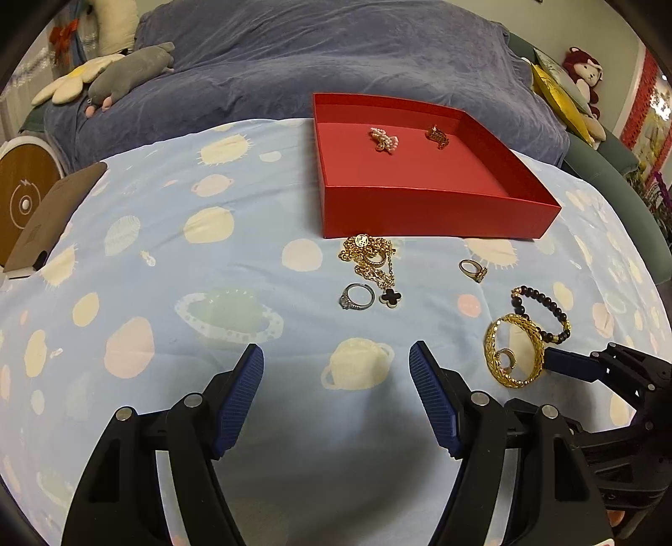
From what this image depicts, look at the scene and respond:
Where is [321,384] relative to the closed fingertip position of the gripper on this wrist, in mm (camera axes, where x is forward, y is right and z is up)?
(5, -9, -22)

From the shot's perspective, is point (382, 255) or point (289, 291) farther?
point (382, 255)

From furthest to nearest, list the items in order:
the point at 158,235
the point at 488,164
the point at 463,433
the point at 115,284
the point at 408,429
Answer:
the point at 488,164 > the point at 158,235 > the point at 115,284 > the point at 408,429 > the point at 463,433

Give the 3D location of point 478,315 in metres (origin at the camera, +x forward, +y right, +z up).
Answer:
(0.168, 0.102, -0.024)

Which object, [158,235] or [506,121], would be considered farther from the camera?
[506,121]

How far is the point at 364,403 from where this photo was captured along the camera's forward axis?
0.131 metres

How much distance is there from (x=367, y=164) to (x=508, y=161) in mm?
183

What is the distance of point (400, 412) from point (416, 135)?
354 mm

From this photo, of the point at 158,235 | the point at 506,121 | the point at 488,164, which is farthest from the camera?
the point at 506,121

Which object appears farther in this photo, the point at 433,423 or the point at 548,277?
the point at 548,277

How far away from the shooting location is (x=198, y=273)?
6.60 inches

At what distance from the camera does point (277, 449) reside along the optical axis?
0.112 metres

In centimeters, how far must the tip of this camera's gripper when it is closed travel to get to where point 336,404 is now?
3.1

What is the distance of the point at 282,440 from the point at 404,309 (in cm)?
11.1

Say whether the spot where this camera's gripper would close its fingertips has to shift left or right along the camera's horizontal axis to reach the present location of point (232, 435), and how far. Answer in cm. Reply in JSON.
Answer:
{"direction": "left", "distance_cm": 3.6}

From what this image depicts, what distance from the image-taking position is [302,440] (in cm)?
11.7

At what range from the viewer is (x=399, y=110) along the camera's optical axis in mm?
312

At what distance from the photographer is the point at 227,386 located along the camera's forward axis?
0.270ft

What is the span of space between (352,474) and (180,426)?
0.093 meters

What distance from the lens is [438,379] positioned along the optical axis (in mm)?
85

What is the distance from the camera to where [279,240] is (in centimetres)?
19.2

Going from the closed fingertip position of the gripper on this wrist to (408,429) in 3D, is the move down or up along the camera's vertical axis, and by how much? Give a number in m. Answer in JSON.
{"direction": "down", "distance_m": 0.046}

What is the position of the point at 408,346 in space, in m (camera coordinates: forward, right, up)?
(0.153, 0.043, -0.039)

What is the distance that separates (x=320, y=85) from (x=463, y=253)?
0.687 m

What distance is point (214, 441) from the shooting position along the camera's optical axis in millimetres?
60

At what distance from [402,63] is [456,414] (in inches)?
44.44

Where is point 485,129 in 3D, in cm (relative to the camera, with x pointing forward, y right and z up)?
(27.4, 20.6, 21.2)
